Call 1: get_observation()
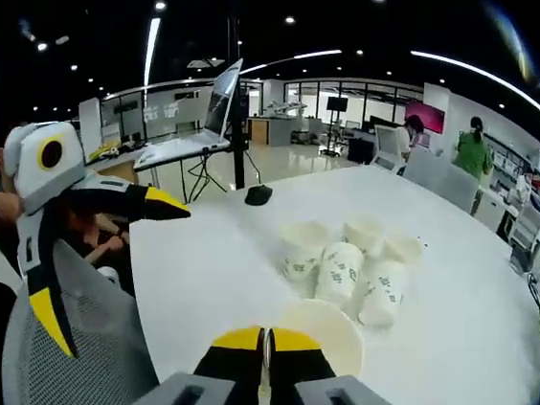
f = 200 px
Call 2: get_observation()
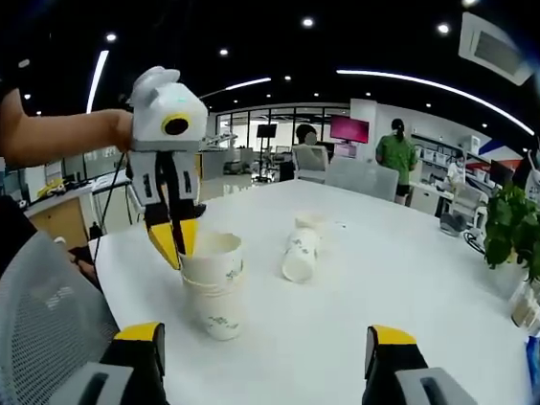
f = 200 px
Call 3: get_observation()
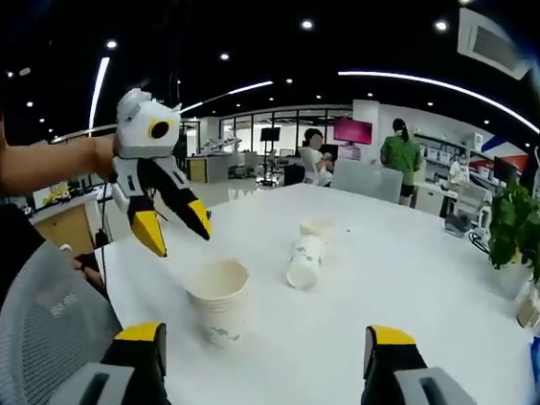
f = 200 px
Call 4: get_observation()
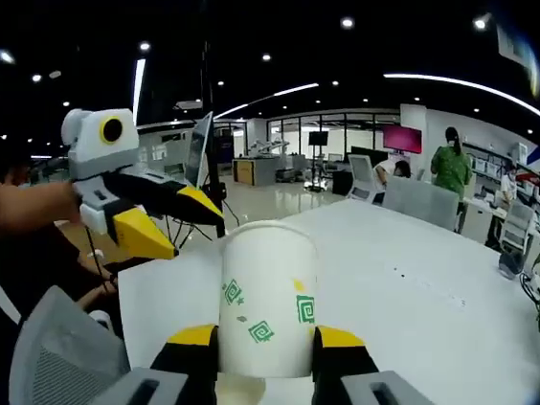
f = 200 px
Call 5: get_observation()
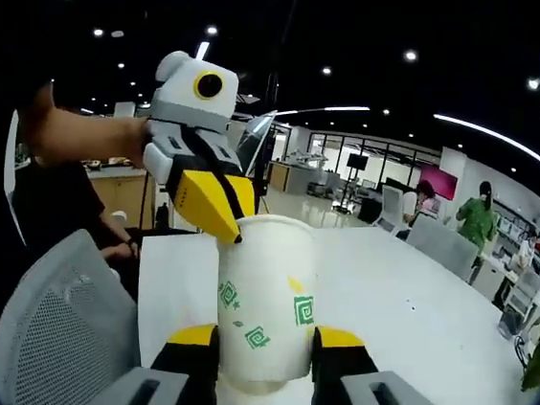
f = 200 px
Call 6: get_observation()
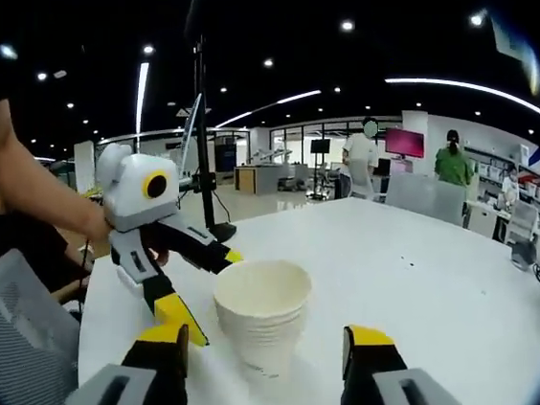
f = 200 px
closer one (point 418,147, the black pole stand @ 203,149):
the black pole stand @ 203,149
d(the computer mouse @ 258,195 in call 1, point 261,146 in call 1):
472 cm
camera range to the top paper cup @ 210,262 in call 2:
17 cm
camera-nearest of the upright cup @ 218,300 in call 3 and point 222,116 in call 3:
the upright cup @ 218,300 in call 3
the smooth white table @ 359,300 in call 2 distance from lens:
29 cm
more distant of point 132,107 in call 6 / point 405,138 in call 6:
point 132,107 in call 6
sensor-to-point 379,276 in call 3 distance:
37 cm
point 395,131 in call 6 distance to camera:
242 cm
